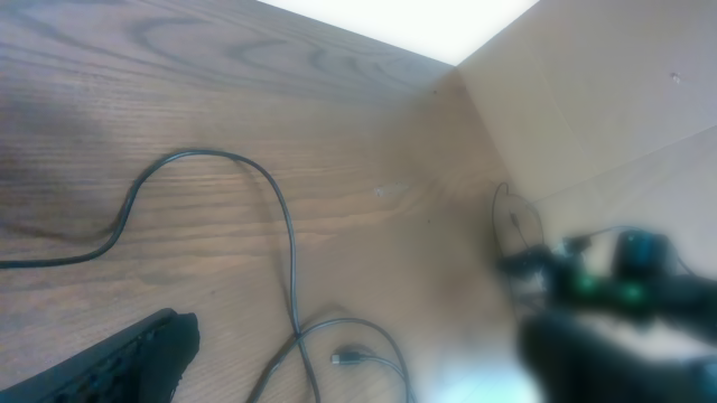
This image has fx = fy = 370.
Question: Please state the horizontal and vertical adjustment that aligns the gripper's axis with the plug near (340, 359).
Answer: I'd say 0.8 inches to the left and 8.9 inches down.

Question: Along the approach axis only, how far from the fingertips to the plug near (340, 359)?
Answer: Looks like 7.2 inches.

